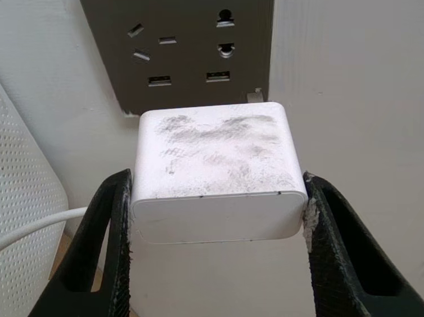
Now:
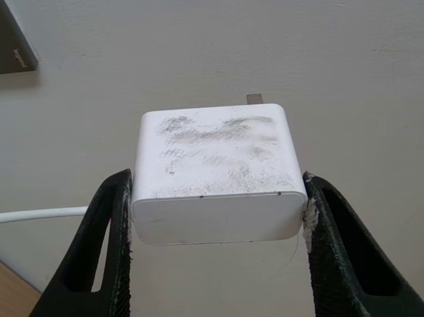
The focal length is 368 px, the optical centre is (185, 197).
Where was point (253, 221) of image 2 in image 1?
moved
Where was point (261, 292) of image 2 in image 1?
hidden
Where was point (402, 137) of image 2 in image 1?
out of view
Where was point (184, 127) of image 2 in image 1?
moved
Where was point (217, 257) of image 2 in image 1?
hidden
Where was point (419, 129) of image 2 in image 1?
out of view
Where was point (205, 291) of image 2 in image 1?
[311, 308]
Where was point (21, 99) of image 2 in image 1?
hidden
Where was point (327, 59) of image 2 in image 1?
out of view
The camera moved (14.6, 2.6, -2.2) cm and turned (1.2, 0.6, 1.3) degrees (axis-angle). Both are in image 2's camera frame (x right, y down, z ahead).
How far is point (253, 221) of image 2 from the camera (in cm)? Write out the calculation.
Same point in image 1: it moved, so can't triangulate
Estimated depth ≈ 12.4 cm
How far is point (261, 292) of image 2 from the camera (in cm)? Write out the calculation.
Same point in image 1: hidden, so can't triangulate
Estimated depth ≈ 53.0 cm
